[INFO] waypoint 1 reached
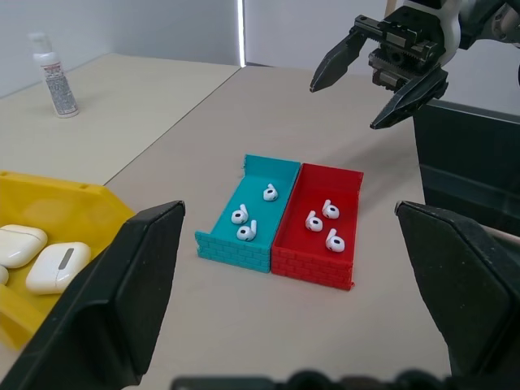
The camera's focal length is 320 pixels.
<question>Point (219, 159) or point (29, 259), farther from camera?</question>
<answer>point (219, 159)</answer>
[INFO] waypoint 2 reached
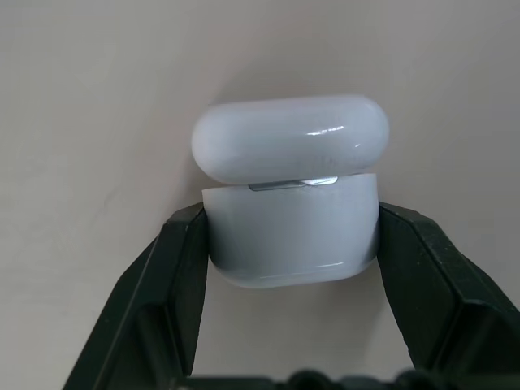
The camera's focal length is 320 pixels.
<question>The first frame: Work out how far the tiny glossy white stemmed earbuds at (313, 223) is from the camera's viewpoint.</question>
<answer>32.8 centimeters</answer>
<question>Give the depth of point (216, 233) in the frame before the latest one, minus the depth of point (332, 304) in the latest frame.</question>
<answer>24.3 centimeters</answer>
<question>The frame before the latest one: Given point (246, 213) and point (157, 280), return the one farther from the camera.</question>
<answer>point (246, 213)</answer>
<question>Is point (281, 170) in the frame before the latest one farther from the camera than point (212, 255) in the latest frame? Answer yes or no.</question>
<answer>yes</answer>
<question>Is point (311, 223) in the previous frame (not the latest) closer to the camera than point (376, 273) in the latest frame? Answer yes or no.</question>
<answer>no</answer>
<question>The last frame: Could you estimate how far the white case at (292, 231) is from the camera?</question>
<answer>8.0 centimeters</answer>
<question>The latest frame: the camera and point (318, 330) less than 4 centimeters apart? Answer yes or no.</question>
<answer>no</answer>
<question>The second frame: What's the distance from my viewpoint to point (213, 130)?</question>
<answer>7.6 centimeters</answer>
